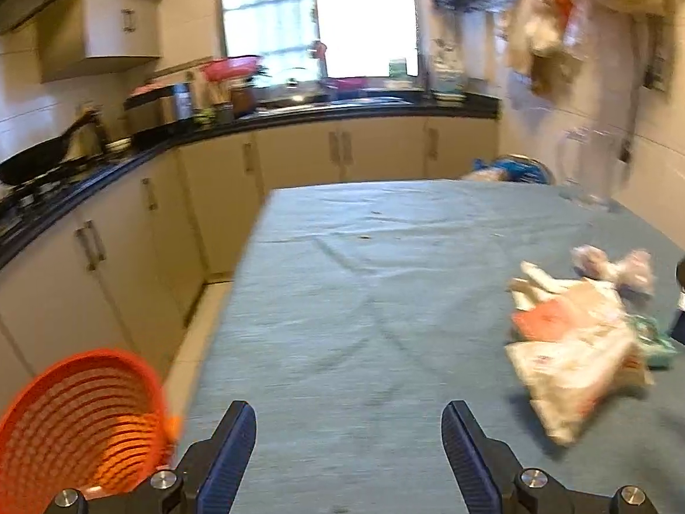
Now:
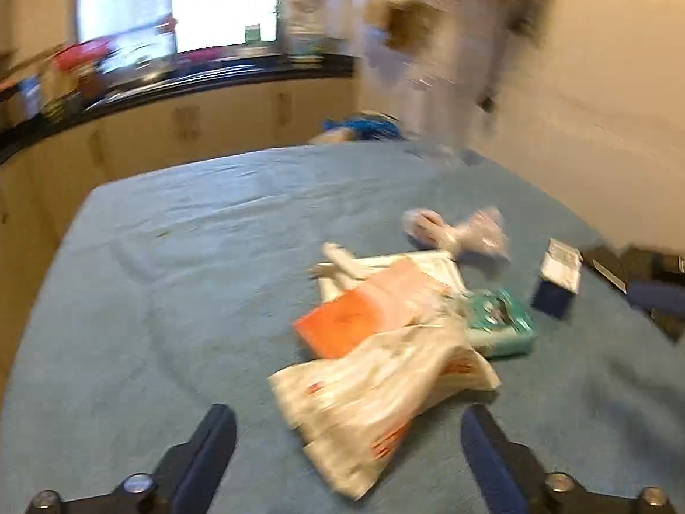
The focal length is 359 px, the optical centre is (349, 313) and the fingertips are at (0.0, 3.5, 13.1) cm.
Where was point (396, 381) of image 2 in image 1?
[595, 361]
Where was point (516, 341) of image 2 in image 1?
[663, 355]
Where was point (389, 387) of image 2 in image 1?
[590, 365]
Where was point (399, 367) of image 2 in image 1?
[595, 352]
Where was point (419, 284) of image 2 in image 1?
[597, 300]
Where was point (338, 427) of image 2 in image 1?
[557, 389]
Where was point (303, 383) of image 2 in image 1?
[531, 355]
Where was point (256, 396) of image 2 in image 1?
[477, 370]
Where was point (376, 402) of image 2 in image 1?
[582, 375]
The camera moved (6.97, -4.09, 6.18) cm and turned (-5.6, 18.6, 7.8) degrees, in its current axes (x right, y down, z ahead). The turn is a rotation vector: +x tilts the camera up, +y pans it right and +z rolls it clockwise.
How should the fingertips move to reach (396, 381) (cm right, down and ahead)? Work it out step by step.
In image 1: (595, 361)
Lens distortion: large, but it mostly cancels out here
With the camera's turn undone = (595, 361) rotated by (5.6, -18.6, -7.8) degrees = (452, 300)
Disparity in y = 300 - 381 = -81 px
Pixels from centre = 300 - 313 = -13 px
Depth = (focal length × move down - pixels from centre × move ahead) / disparity = (359 × (-4.09) - (-13) × 6.18) / (-81) = (-1468.31 - (-80.34)) / (-81) = -1387.97 / (-81) = 17.1 cm
Right of the camera = (x - centre x) × depth / focal length = (396 - 349) × 17.1 / 359 = 2.2 cm
Down from the camera = (y - centre y) × depth / focal length = (381 - 313) × 17.1 / 359 = 3.2 cm
Offset = (right, down, depth) - fingertips = (2.2, 3.2, 17.1) - (0.0, 3.5, 13.1) = (2.2, -0.3, 4.0) cm
Would the fingertips close on that exact spot? no
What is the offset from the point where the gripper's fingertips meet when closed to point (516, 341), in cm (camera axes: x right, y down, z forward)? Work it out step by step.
In image 1: (663, 355)
Lens distortion: large, but it mostly cancels out here
With the camera's turn undone = (663, 355) rotated by (5.6, -18.6, -7.8) degrees = (498, 287)
Disparity in y = 287 - 341 = -54 px
Pixels from centre = 287 - 313 = -26 px
Depth = (focal length × move down - pixels from centre × move ahead) / disparity = (359 × (-4.09) - (-26) × 6.18) / (-54) = (-1468.31 - (-160.68)) / (-54) = -1307.63 / (-54) = 24.2 cm
Right of the camera ≈ 12.2 cm
Down from the camera ≈ 2.1 cm
Offset = (right, down, depth) - fingertips = (12.2, 2.1, 24.2) - (0.0, 3.5, 13.1) = (12.2, -1.4, 11.1) cm
Would the fingertips close on that exact spot? no
